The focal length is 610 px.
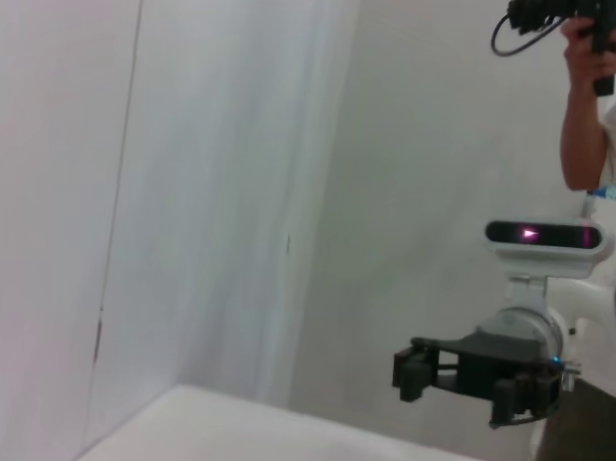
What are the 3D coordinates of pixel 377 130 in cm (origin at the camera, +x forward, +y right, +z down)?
(178.3, 20.2, -29.2)

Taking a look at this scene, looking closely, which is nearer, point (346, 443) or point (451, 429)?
point (346, 443)

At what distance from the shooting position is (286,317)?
158.1 cm

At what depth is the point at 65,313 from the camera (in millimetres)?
567

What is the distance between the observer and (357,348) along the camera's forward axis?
186.2 cm

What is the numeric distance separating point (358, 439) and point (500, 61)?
1251mm

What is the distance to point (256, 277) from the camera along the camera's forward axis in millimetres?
1203

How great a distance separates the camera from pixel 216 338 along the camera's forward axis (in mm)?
1025

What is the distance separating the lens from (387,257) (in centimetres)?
181.7

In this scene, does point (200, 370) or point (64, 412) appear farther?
point (200, 370)

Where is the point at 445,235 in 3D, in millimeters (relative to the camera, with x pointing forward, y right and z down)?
(1780, 399, 15)

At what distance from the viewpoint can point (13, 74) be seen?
0.442 m

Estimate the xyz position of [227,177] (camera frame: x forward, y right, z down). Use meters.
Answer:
(0.924, -0.122, -0.081)

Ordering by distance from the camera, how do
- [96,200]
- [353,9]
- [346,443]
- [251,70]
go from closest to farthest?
[96,200], [346,443], [251,70], [353,9]

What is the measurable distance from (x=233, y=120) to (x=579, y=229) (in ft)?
1.679

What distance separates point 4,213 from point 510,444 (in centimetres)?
170.7

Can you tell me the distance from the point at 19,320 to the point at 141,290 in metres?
0.212

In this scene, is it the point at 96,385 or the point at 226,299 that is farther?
the point at 226,299

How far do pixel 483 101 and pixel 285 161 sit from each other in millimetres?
749

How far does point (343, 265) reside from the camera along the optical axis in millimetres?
1844

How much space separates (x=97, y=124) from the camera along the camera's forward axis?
0.557 m

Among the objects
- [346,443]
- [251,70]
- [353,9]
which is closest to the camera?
[346,443]

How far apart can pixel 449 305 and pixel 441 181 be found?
365 millimetres
